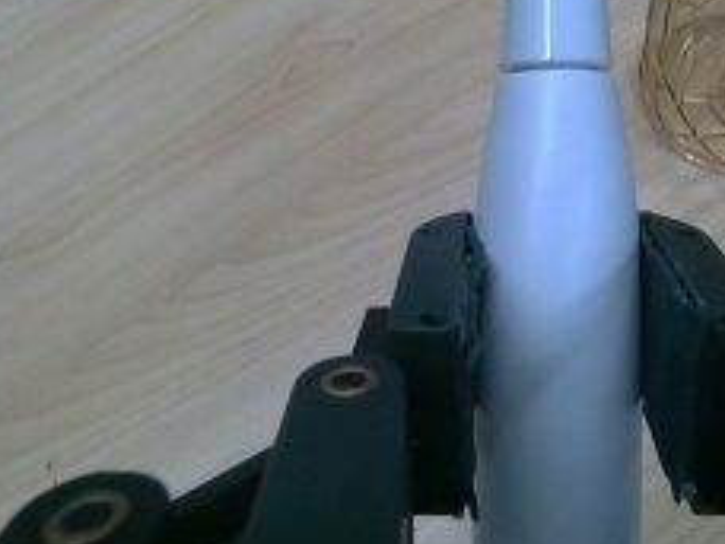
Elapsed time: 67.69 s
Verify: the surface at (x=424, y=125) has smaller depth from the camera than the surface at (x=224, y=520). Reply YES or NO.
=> NO
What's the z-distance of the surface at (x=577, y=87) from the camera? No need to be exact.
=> I'd say 9 centimeters.
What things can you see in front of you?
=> A pale bottle-like object, black gripper jaws, a gold wire item, a wood-grain surface
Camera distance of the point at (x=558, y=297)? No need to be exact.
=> I'd estimate 9 centimeters.
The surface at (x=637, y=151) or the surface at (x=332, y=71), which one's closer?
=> I'd say the surface at (x=637, y=151).
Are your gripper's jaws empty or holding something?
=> Holding something
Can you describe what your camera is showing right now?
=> My black gripper has a smooth, pale, tapered object between its jaws above a light wood-grain surface, with part of a gold wire item at the upper right.
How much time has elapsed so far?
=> 67.69 s
